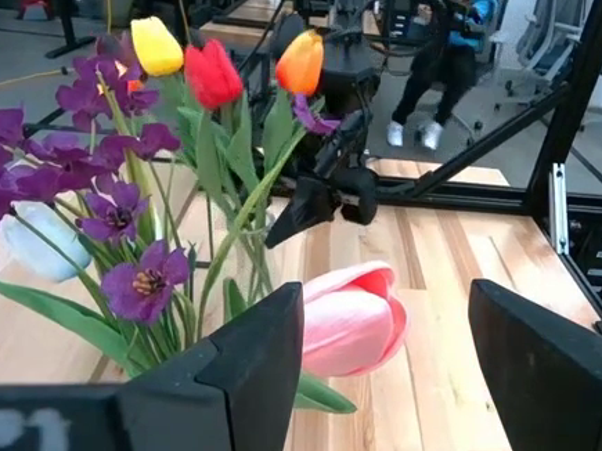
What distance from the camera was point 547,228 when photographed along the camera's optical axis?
0.76 m

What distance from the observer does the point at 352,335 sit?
0.14 m

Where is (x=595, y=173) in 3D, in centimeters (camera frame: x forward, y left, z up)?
(286.3, -202.7, 35.7)

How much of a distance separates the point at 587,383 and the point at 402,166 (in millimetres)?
874

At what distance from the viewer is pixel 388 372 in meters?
0.49

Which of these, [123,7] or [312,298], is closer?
[312,298]

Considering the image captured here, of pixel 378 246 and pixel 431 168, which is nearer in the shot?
pixel 378 246

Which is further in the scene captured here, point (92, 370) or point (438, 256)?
point (438, 256)

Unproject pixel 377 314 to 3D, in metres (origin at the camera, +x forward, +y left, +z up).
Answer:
(0.136, -0.024, -0.027)

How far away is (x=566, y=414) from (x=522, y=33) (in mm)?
4808

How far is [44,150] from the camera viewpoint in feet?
0.71

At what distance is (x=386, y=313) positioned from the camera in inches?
5.36

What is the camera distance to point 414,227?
29.34 inches

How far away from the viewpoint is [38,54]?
13.200ft

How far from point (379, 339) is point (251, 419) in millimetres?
77

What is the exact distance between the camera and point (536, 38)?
12.860 feet

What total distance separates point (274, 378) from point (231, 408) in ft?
0.06

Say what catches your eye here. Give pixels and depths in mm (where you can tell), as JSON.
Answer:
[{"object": "pink tulip", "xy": [348, 331], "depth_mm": 139}, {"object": "seated person", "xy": [454, 42]}]
